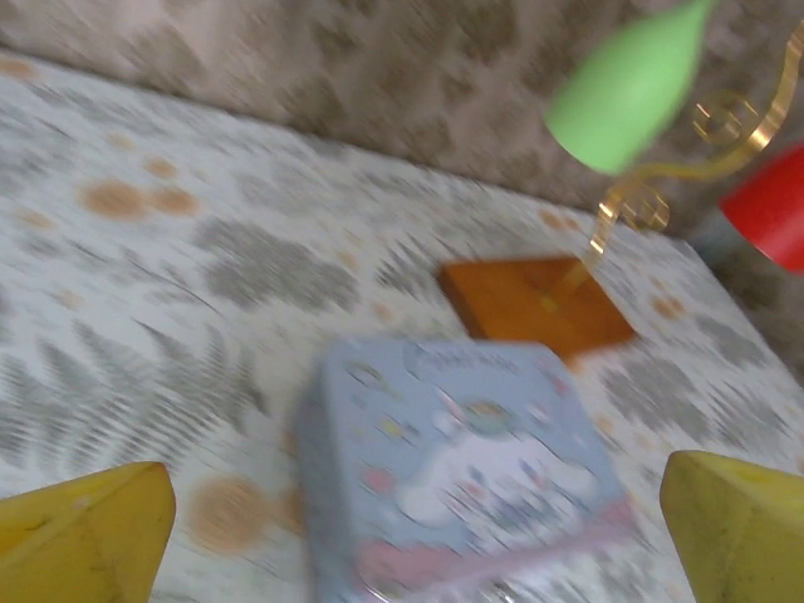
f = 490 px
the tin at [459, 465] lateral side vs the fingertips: right
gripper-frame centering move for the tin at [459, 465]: right by 25 millimeters, down by 111 millimeters
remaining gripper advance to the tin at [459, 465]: 118 millimeters
